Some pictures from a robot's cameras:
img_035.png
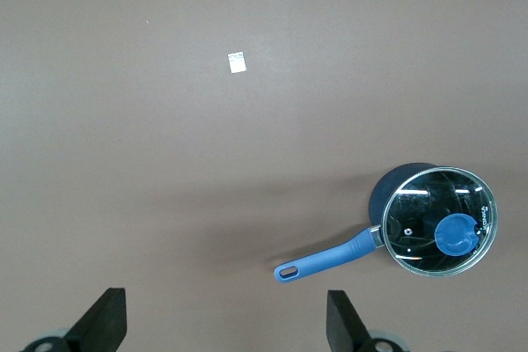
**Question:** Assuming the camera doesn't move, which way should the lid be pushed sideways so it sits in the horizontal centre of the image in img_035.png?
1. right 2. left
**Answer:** 2

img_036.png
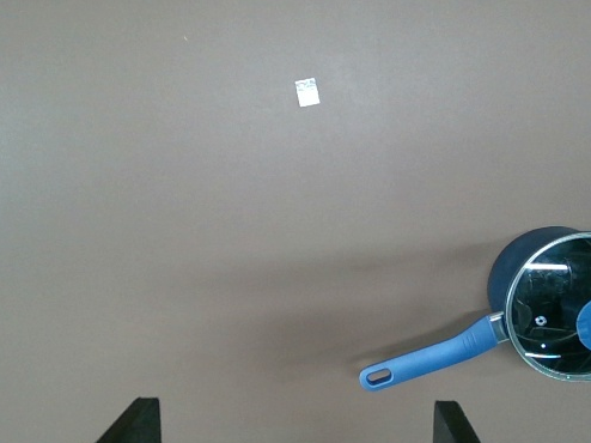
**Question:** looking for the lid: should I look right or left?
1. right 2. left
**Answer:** 1

